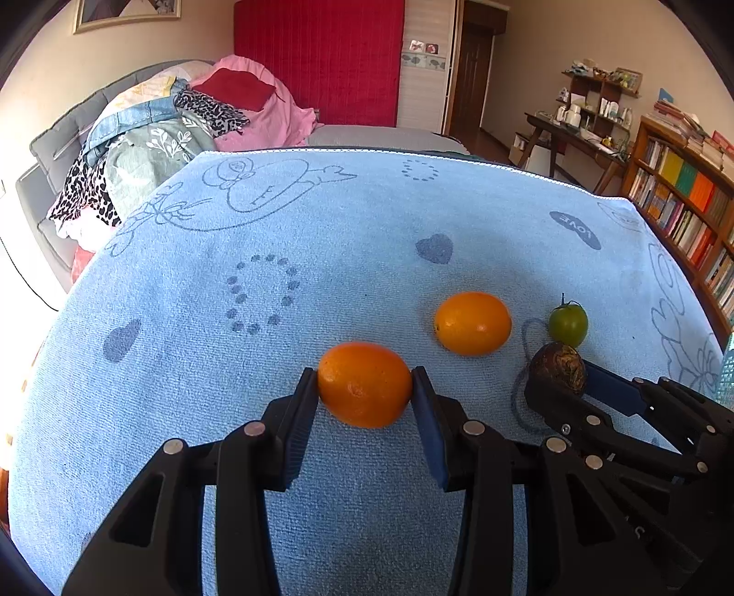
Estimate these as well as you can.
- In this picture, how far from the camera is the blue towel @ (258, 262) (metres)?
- 0.189 metres.
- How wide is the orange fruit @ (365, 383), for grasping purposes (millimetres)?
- 38 millimetres.
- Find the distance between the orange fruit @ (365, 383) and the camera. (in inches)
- 4.2 inches.
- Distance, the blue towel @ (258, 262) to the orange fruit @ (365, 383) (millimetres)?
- 127 millimetres.
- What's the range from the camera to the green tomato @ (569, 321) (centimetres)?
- 14.6 centimetres.
